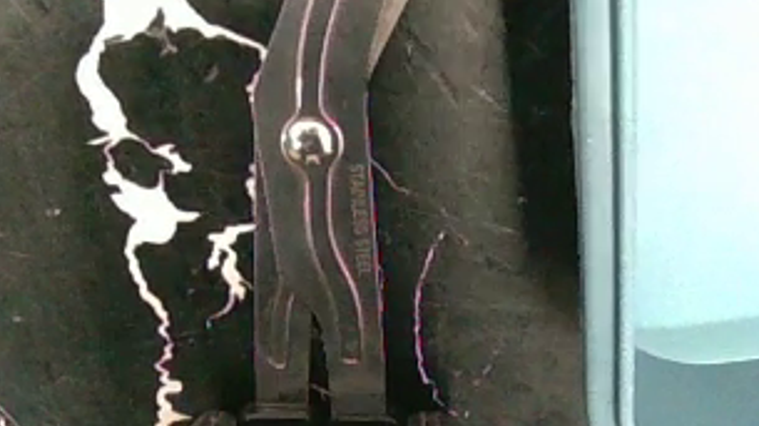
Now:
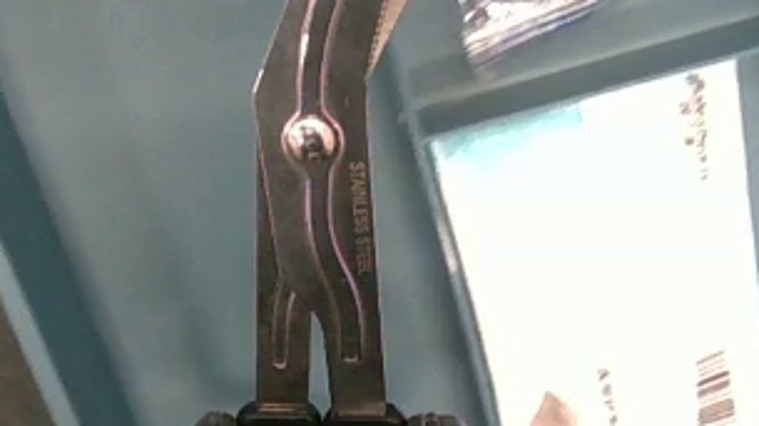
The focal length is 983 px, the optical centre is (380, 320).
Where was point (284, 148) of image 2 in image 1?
moved
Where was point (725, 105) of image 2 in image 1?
out of view
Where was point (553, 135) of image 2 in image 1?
out of view
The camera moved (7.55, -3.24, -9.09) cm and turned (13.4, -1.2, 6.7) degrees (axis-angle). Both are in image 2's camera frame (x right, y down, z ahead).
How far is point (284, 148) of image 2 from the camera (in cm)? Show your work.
Same point in image 1: it moved, so can't triangulate
Depth by eye ~ 11.8 cm
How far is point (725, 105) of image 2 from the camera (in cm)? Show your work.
Same point in image 1: out of view, so can't triangulate
Depth by eye ~ 19.2 cm
